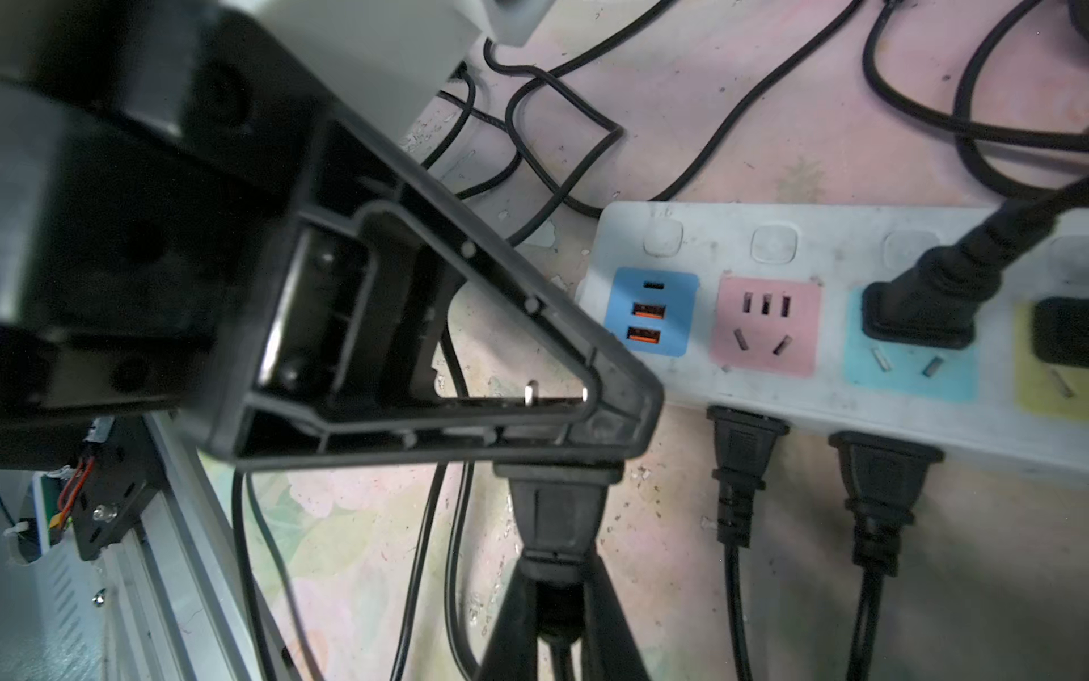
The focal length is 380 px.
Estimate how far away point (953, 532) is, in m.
0.128
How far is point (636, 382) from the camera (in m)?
0.069
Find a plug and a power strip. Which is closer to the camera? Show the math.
Plug: at (882, 464), depth: about 12.2 cm
Power strip: at (762, 275), depth: about 14.5 cm
Depths: 12.2 < 14.5
Answer: plug
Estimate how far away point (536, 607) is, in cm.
7.5
